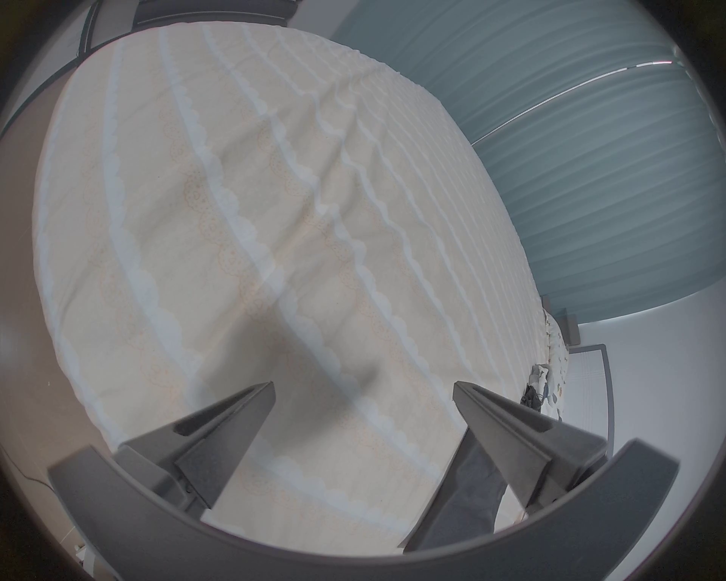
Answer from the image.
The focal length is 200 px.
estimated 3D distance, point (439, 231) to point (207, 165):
29.9 cm.
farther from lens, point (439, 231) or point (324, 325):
Point (439, 231).
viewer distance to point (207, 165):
10.8 cm.
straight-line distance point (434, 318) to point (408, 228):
11.7 cm.
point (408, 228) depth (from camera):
23.7 cm.
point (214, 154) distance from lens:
11.2 cm.
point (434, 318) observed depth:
23.0 cm.
